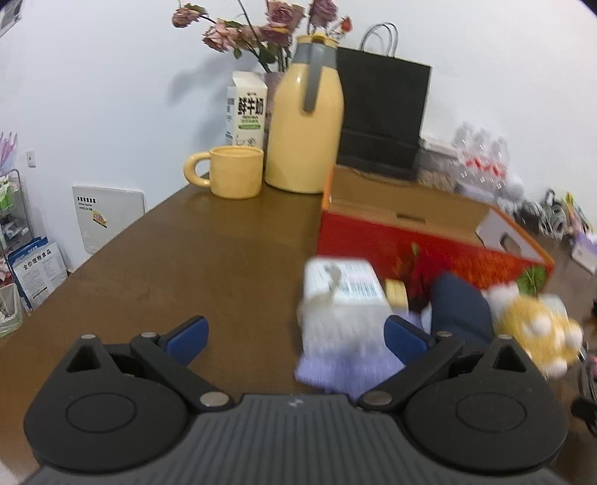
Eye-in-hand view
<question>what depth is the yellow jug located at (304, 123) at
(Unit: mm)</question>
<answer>458 mm</answer>
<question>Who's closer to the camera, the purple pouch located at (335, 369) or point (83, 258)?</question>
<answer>the purple pouch located at (335, 369)</answer>
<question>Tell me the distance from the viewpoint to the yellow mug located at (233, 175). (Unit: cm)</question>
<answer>44.3 cm</answer>
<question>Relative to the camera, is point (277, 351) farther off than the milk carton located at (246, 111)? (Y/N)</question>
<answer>N</answer>
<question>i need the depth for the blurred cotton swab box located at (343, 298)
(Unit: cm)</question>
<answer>19.2 cm</answer>
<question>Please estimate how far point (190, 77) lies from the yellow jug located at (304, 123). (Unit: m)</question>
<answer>0.476 m</answer>
